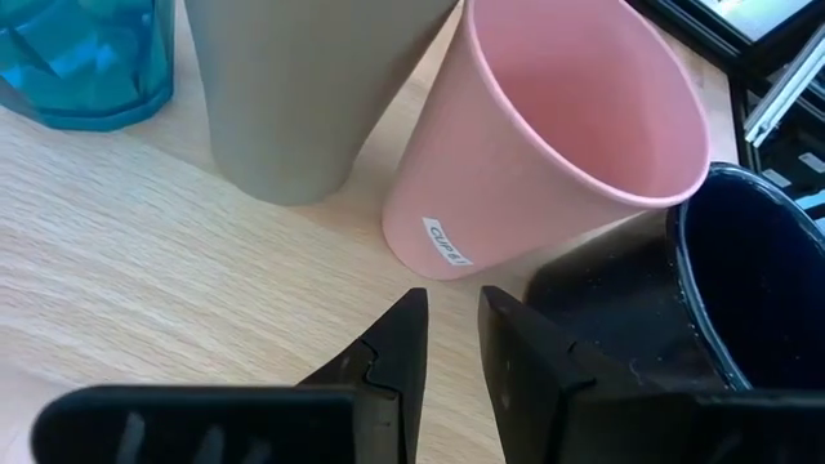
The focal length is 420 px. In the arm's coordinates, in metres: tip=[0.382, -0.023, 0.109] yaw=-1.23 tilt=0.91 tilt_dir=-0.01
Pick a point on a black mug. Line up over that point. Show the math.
Black mug: at (735, 297)
Spot straight below the gripper: (374, 358)
Offset right in the picture ≈ 0.147 m
Offset up in the picture ≈ 0.028 m
Picture right, in the arm's axes = (cos(yaw), sin(yaw)) = (cos(-1.23), sin(-1.23)) = (0.334, -0.942)
Picture up, in the arm's axes = (-sin(yaw), cos(yaw)) = (0.942, 0.334)
Move = offset right * picture right + offset up * picture up = 0.147 * (0.334, -0.942) + 0.028 * (0.942, 0.334) = (0.075, -0.129) m
Target = tip + move = (0.382, -0.023) + (0.075, -0.129) = (0.457, -0.152) m
Distance to move = sqrt(0.075^2 + (-0.129)^2) = 0.149 m
Lined up to begin with (within 0.02 m)? 0.149 >= 0.02, so no
